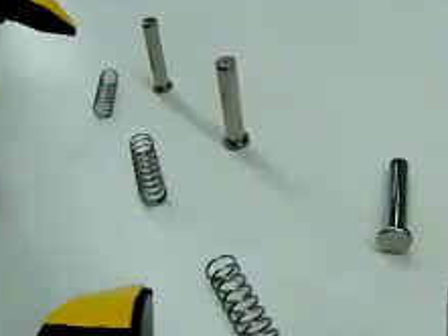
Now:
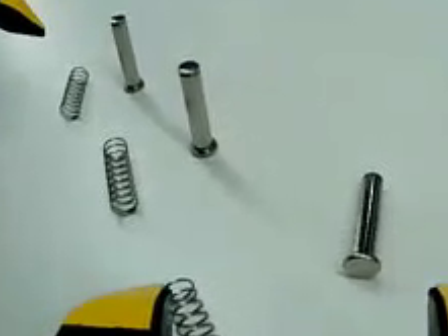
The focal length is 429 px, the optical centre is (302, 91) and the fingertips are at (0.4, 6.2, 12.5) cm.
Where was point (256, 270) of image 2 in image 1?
[293, 248]
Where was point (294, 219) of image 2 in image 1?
[326, 202]
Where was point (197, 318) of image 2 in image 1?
[243, 292]
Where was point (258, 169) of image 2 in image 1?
[289, 159]
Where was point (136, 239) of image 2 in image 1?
[166, 227]
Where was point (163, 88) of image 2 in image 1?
[191, 87]
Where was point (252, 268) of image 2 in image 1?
[289, 247]
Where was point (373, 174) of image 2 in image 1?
[399, 159]
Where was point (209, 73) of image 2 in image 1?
[241, 70]
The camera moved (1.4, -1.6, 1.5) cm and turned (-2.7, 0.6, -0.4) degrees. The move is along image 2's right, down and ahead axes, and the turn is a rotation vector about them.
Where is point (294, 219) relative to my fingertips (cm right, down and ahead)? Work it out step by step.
Match in image 1: (326, 202)
Lens distortion: small
With the camera's turn undone = (326, 202) rotated by (2.7, -0.6, 0.4) degrees = (321, 181)
Disparity in y = 181 − 219 = -38 px
Pixels from centre = 181 − 91 = 90 px
Depth = (focal length × move down − pixels from centre × move ahead) / disparity = (429 × (-1.6) − 90 × 1.5) / (-38) = (-686.4 − 135) / (-38) = -821.4 / (-38) = 21.6 cm
Right of the camera ≈ -0.4 cm
Down from the camera ≈ 6.6 cm
From the fingertips = (right, down, depth) − fingertips = (-0.4, 6.6, 21.6) − (0.4, 6.2, 12.5) = (-0.8, 0.4, 9.1) cm
Would the fingertips close on that exact spot? no
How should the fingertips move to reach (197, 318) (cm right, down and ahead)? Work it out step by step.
Match in image 1: (243, 292)
Lens distortion: too large to triangulate
Depth ≈ 16.2 cm
Right of the camera ≈ -4.5 cm
Down from the camera ≈ 9.8 cm
From the fingertips = (right, down, depth) − fingertips = (-4.5, 9.8, 16.2) − (0.4, 6.2, 12.5) = (-4.9, 3.6, 3.7) cm
Would the fingertips close on that exact spot? no
